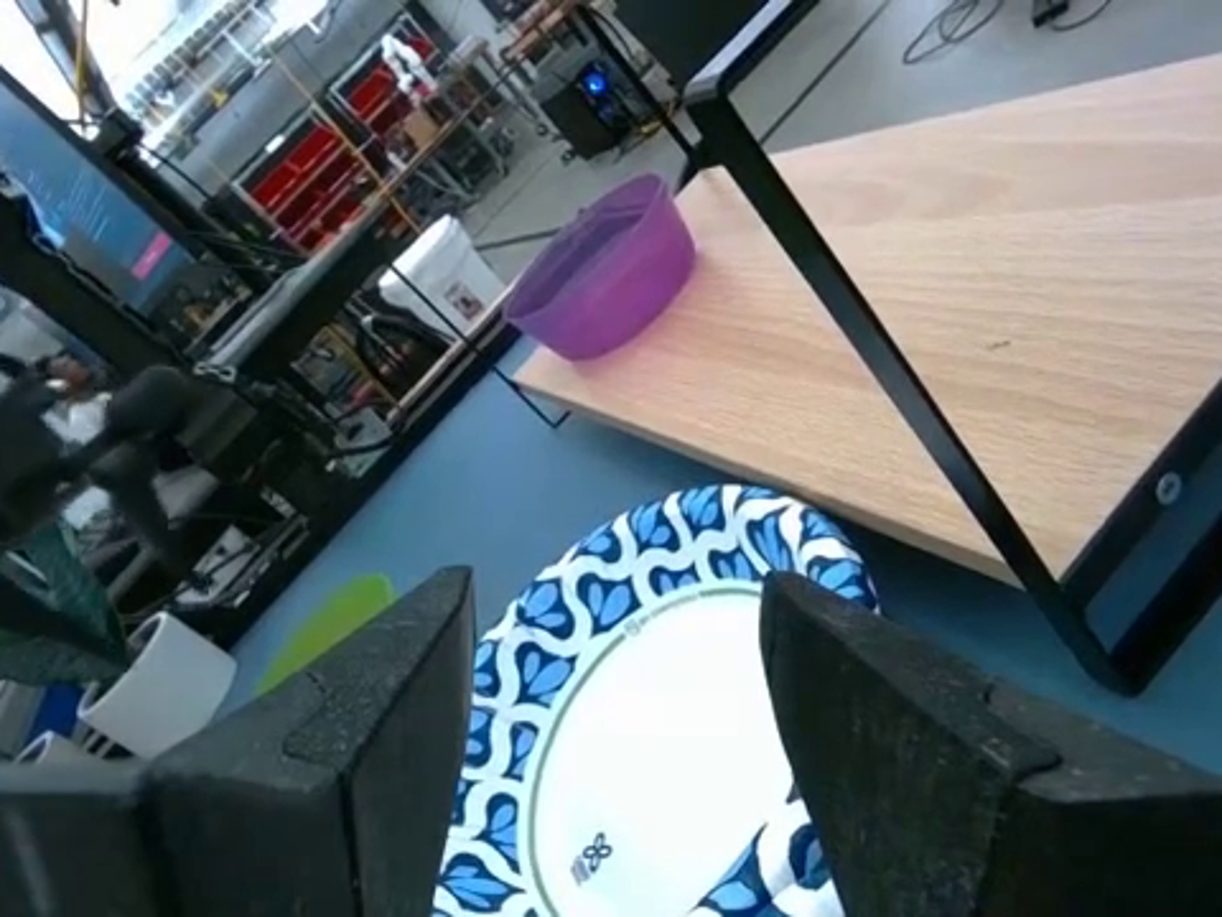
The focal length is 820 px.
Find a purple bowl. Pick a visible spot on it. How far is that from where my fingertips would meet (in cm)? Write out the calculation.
Where the fingertips would meet: pixel (623, 602), depth ≈ 10.9 cm
Purple bowl: pixel (604, 278), depth ≈ 44.7 cm
Forward = object depth − fingertip depth = 44.7 − 10.9 = 33.8 cm
Right of the fingertips ≈ 2.3 cm
Down from the fingertips ≈ -11.9 cm
Straight-line distance = √(forward² + right² + down²) = √(33.8² + 2.3² + (-11.9)²) = 35.9 cm
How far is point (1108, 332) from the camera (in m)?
0.231
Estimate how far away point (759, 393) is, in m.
0.335
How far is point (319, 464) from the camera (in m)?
0.772
